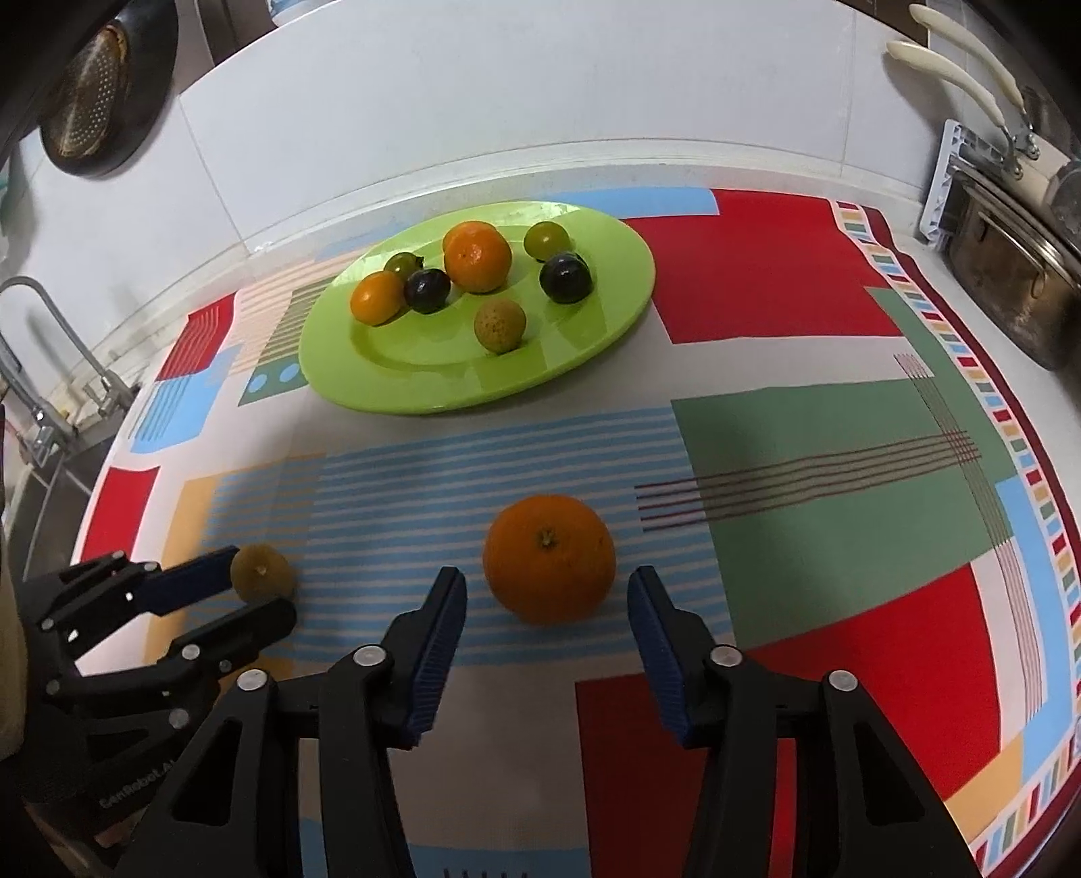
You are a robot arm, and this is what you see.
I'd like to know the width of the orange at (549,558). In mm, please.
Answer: 39 millimeters
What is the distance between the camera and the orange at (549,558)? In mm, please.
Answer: 113 millimeters
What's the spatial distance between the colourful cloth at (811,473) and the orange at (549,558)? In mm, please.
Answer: 118 millimeters
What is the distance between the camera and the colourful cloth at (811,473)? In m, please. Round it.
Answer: 0.15 meters
